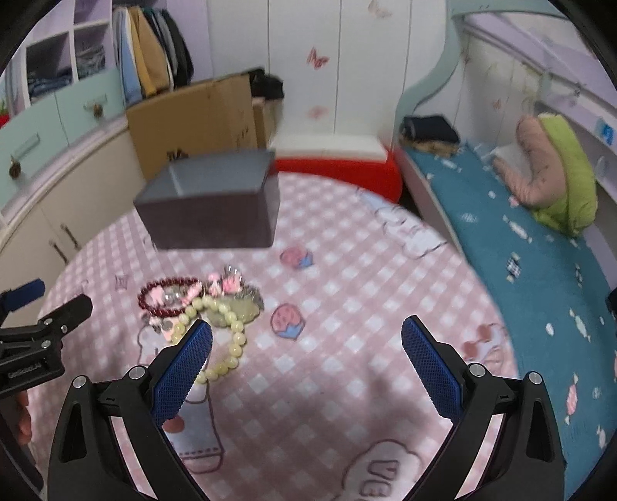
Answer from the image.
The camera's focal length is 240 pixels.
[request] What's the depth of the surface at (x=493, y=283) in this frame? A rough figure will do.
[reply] About 0.53 meters.
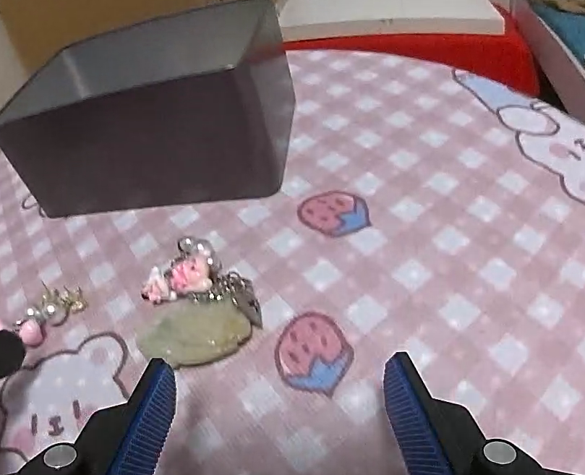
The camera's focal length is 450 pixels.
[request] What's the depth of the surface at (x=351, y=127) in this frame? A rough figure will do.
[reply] About 0.23 meters.
